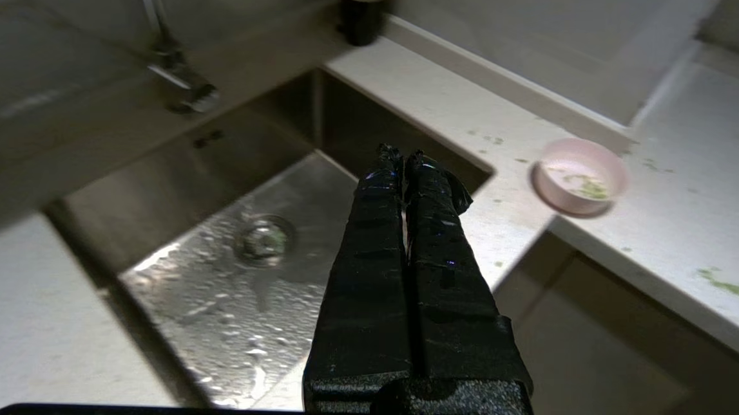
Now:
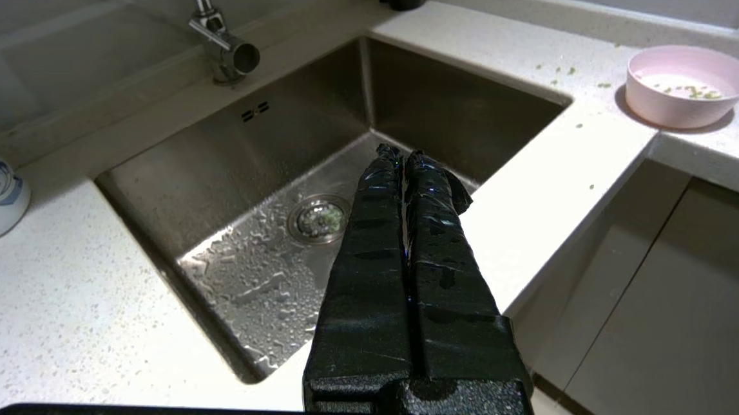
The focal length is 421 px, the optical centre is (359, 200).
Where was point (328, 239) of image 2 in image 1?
[272, 261]
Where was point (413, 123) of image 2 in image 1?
[358, 153]
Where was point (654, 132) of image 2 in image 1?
[554, 213]
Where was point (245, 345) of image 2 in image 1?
[188, 366]
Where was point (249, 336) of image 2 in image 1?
[194, 357]
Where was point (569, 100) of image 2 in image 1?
[493, 171]
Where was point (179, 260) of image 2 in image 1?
[123, 276]
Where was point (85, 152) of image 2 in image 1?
[31, 177]
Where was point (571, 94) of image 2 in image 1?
[495, 166]
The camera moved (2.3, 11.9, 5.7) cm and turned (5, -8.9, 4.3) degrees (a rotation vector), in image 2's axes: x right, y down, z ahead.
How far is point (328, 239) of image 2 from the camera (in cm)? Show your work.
Match in image 1: (272, 261)
Lens distortion: small
With the camera's turn undone = (272, 261) rotated by (-5, 8.9, -4.3) degrees = (344, 302)
Disparity in y = 302 - 239 = 63 px
Pixels from centre = 302 - 200 = 102 px
Depth = (focal length * move down - pixels from centre * move ahead) / disparity = (421 * 11.9 - 102 * 5.7) / 63 = (5009.9 - 581.4) / 63 = 4428.5 / 63 = 70.3 cm
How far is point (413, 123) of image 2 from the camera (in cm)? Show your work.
Match in image 1: (358, 153)
Lens distortion: small
With the camera's turn undone = (358, 153) rotated by (-5, 8.9, -4.3) degrees = (422, 187)
Disparity in y = 187 - 123 = 64 px
Pixels from centre = 187 - 200 = -13 px
Depth = (focal length * move down - pixels from centre * move ahead) / disparity = (421 * 11.9 - (-13) * 5.7) / 64 = (5009.9 - (-74.1)) / 64 = 5084 / 64 = 79.4 cm
